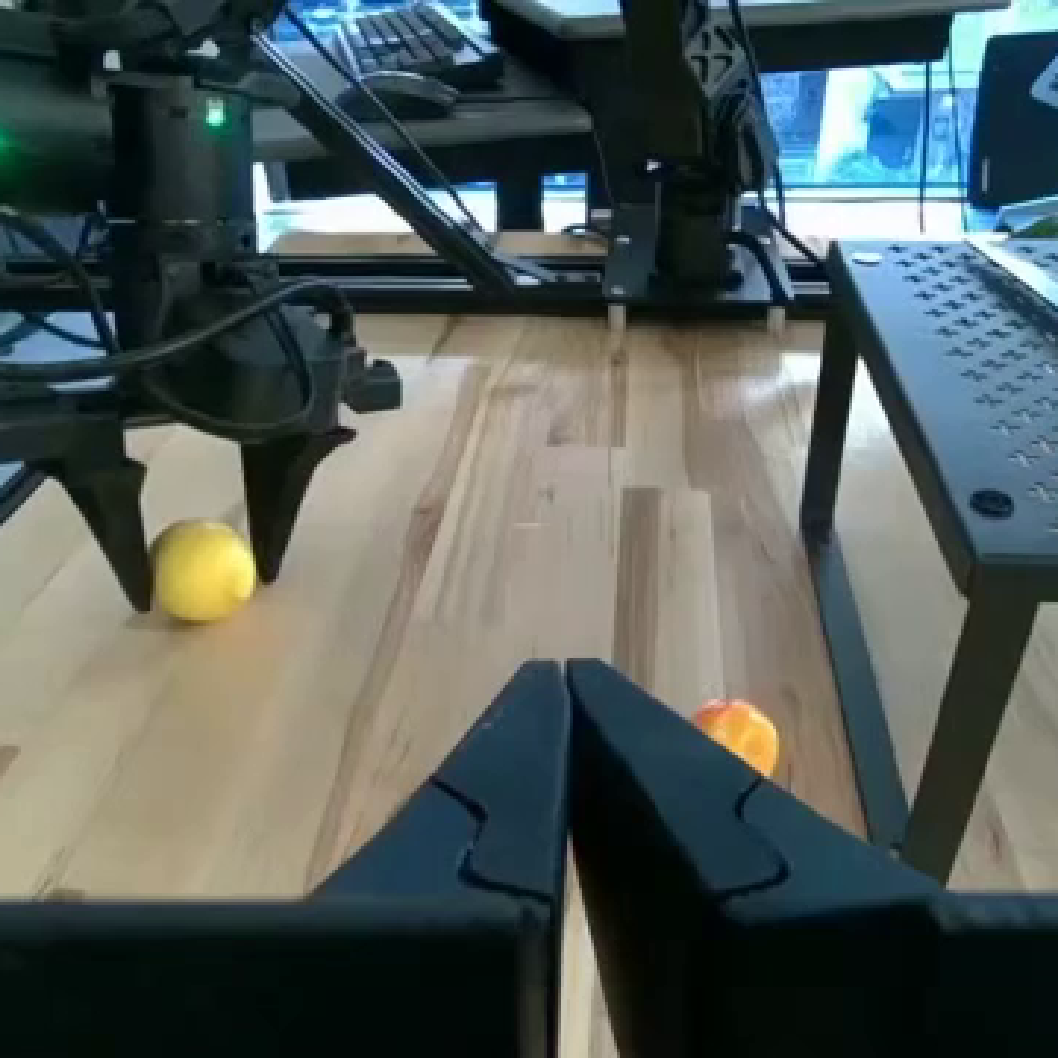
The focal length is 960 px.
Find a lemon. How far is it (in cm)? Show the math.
Position in the image: (204, 553)
Opposite edges: (154, 571), (254, 571)
Size in pixels = 254 - 154 = 100 px
Actual size ≈ 4.2 cm
Distance = focal length × actual size / size in pixels = 960 × 4.2 / 100 = 40.3 cm
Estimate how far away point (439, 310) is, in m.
0.691
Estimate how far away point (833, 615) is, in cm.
39.8
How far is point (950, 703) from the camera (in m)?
0.239
